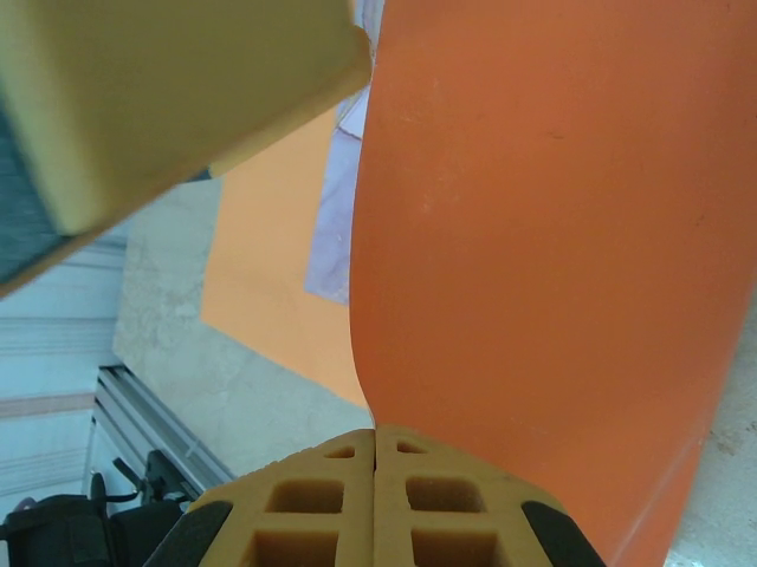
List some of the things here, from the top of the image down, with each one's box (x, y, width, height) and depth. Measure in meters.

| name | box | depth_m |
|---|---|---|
| yellow sponge | [0, 0, 370, 235] | 0.041 |
| light orange paper sheet | [201, 110, 166, 296] | 0.394 |

